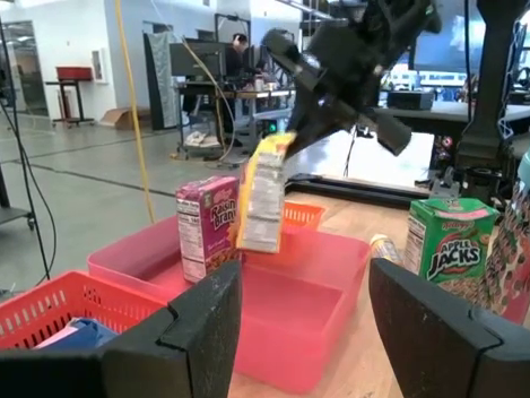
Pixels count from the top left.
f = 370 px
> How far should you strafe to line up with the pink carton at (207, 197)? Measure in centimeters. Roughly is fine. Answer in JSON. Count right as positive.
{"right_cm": -8}
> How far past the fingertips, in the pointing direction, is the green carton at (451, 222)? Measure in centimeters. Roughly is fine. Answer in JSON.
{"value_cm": 23}
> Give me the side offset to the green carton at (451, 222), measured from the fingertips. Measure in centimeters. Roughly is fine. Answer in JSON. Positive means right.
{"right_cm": 17}
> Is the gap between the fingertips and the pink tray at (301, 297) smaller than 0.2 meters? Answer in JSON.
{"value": false}
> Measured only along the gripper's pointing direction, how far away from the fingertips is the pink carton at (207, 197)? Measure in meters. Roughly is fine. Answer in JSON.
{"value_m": 0.27}
